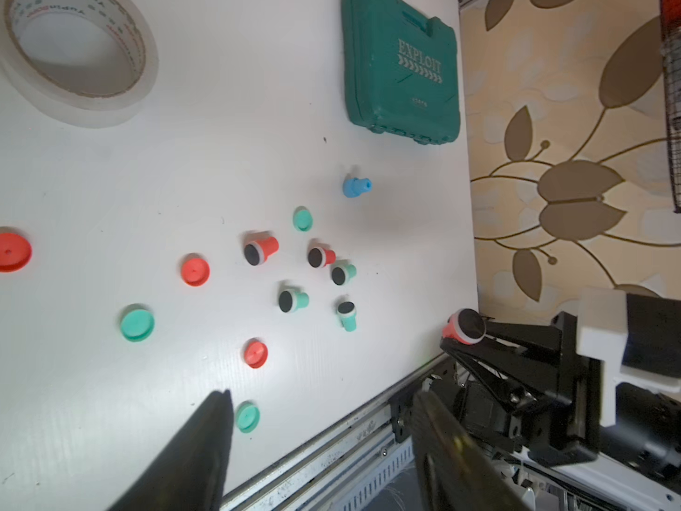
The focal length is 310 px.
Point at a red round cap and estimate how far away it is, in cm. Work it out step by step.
Pixel: (5, 253)
Endpoints: (3, 233), (8, 271)
Size in pixels = sqrt((8 - 3)^2 + (271 - 233)^2) = 38 px
Actual size ≈ 2.6 cm
Depth = focal length * actual size / size in pixels = 310 * 2.6 / 38 = 21.2 cm
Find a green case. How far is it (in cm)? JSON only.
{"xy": [400, 48], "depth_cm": 45.3}
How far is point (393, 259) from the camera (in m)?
0.513
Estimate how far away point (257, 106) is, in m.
0.361
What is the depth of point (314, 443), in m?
0.397
